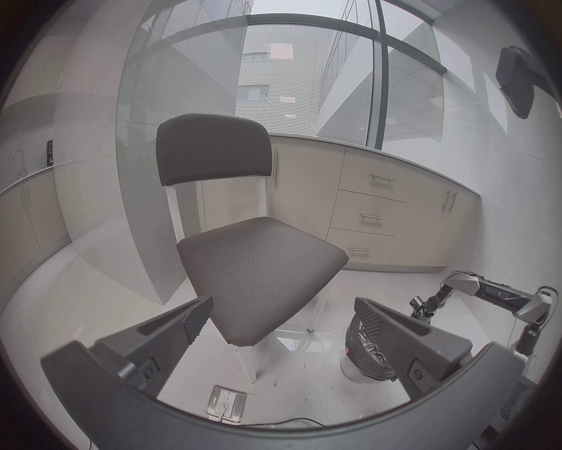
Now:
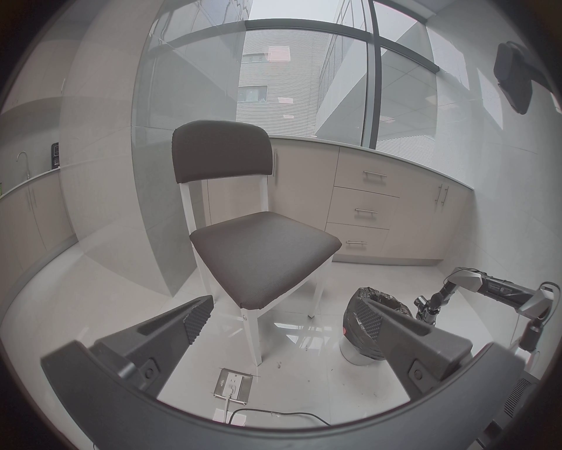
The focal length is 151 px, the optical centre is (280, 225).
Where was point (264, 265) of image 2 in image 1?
[258, 288]
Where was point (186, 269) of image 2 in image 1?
[177, 277]
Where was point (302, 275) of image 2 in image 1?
[303, 300]
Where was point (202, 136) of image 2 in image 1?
[192, 132]
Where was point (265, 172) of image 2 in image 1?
[263, 173]
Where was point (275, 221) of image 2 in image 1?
[273, 229]
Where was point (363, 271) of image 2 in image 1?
[366, 279]
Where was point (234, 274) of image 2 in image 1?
[222, 299]
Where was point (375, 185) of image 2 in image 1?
[381, 190]
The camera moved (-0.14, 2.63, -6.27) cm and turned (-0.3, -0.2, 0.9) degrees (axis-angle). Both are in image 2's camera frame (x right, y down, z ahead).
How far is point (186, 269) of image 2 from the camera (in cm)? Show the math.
In image 1: (177, 277)
Lens distortion: too large to triangulate
Depth by eye ≈ 78.8 cm
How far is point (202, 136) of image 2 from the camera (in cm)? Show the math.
In image 1: (192, 132)
Lens distortion: too large to triangulate
Depth by eye ≈ 39.8 cm
